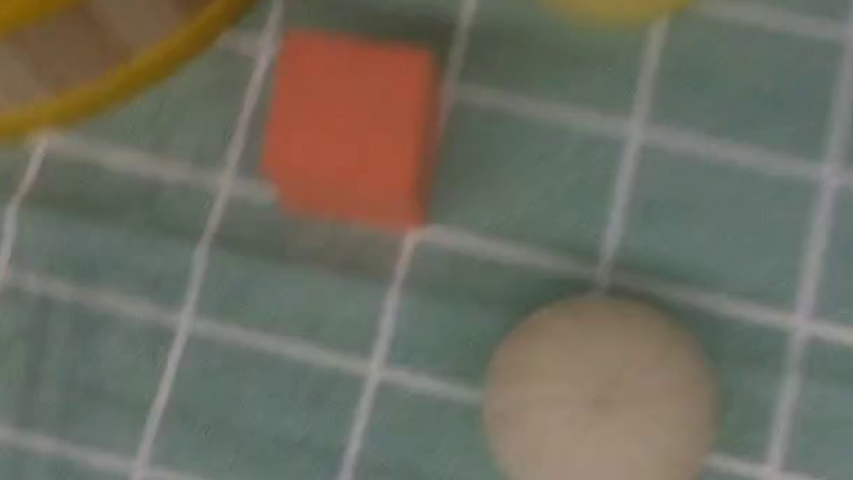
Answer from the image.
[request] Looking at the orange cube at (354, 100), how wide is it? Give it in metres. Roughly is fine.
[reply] 0.04 metres
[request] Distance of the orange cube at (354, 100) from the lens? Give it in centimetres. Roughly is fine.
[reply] 29 centimetres
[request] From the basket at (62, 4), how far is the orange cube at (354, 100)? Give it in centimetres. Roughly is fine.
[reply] 7 centimetres
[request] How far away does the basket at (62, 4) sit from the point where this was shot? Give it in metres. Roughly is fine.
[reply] 0.27 metres
